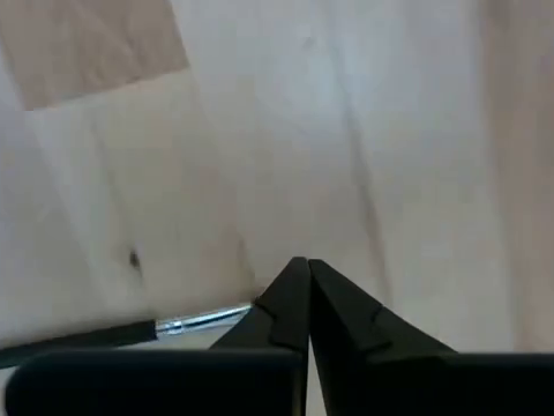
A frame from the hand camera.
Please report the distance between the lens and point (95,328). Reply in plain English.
From where the picture was taken, point (95,328) is about 116 mm away.

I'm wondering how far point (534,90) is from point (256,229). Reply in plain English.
Between point (256,229) and point (534,90), the distance is 103 mm.

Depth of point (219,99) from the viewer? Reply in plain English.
The range from the camera to point (219,99) is 109 mm.

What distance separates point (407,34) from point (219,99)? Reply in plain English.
In the real scene, point (407,34) and point (219,99) are separated by 61 mm, point to point.

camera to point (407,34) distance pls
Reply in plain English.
In this image, the depth of point (407,34) is roughly 114 mm.

